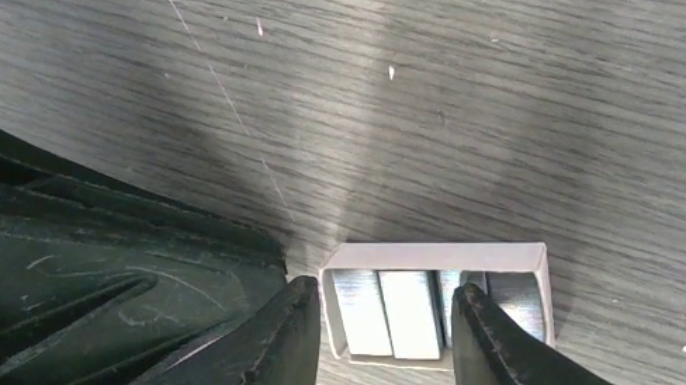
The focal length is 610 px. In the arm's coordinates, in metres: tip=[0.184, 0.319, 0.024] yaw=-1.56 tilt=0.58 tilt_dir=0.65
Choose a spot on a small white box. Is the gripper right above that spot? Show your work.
Small white box: at (492, 257)
Spot straight below the gripper: (387, 293)
Gap right in the picture: about 0.024 m
Gap up in the picture: about 0.011 m
Picture right, in the arm's axes = (cos(yaw), sin(yaw)) = (cos(-1.56), sin(-1.56)) = (0.011, -1.000)
Picture up, in the arm's axes = (-sin(yaw), cos(yaw)) = (1.000, 0.011)
Move = gap right * picture right + gap up * picture up = 0.024 * (0.011, -1.000) + 0.011 * (1.000, 0.011) = (0.011, -0.024) m
Target = tip + move = (0.184, 0.319) + (0.011, -0.024) = (0.195, 0.295) m
Length of the move = sqrt(0.011^2 + (-0.024)^2) = 0.026 m
Lined up (within 0.02 m)? 0.026 >= 0.02, so no
